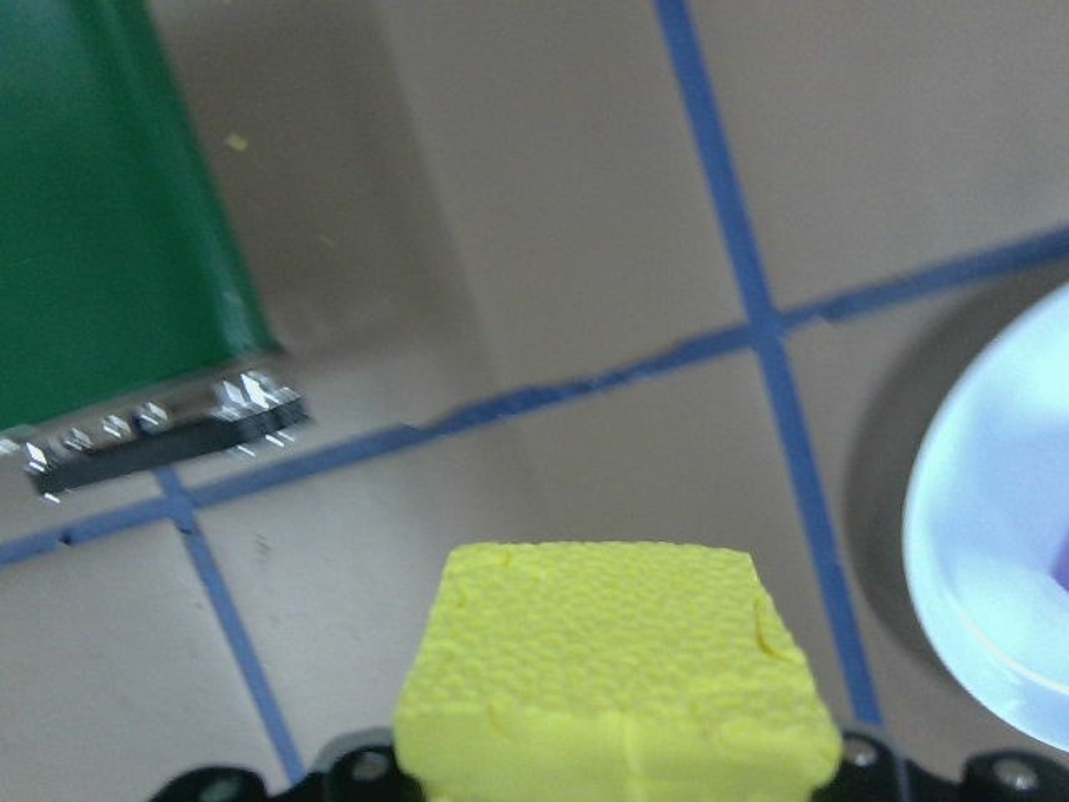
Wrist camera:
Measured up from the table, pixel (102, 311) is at 7 cm.
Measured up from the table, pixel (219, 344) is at 7 cm.
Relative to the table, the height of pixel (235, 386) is 7 cm.
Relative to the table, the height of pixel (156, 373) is 7 cm.
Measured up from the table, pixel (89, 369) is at 7 cm.
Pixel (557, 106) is 0 cm above the table.
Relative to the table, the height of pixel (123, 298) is 7 cm.
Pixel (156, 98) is 6 cm above the table.
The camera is 27 cm above the table.
